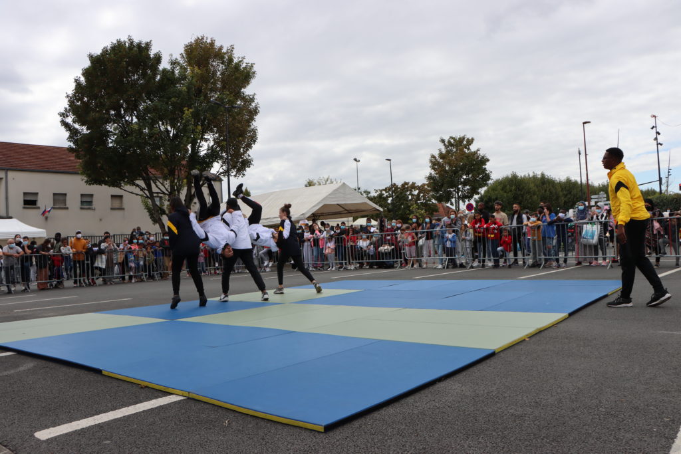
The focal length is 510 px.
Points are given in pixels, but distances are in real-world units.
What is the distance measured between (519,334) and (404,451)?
9.61ft

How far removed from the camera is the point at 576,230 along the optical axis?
1349 cm

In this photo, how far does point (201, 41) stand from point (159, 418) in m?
28.4

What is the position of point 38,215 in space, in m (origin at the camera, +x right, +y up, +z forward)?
(-22.27, 0.83, 37.34)

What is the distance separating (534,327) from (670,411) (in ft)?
8.11

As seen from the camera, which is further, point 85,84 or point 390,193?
point 390,193

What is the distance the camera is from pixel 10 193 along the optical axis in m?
36.1

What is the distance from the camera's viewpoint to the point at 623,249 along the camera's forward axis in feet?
21.3

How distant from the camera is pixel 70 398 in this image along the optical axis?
3.68 m

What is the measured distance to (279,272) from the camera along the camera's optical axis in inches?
386

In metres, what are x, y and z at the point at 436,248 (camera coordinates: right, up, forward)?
(3.12, -0.69, 16.42)

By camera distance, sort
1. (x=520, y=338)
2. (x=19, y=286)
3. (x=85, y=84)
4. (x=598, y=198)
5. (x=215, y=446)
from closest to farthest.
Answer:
(x=215, y=446) → (x=520, y=338) → (x=19, y=286) → (x=85, y=84) → (x=598, y=198)

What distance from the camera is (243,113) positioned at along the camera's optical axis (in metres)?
29.0

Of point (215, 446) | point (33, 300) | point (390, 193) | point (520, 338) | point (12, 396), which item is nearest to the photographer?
point (215, 446)

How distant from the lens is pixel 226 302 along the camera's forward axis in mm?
9297

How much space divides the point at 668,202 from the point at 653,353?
171 feet

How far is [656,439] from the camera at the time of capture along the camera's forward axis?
2.53 meters

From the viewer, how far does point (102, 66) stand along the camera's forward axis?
78.9 ft

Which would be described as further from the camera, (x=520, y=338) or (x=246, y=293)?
(x=246, y=293)

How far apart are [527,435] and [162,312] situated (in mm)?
6691

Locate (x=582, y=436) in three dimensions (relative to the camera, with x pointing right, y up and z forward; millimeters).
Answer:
(1251, -1081, 2611)

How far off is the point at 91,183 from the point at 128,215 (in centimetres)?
1550

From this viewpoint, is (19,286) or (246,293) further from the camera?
(19,286)
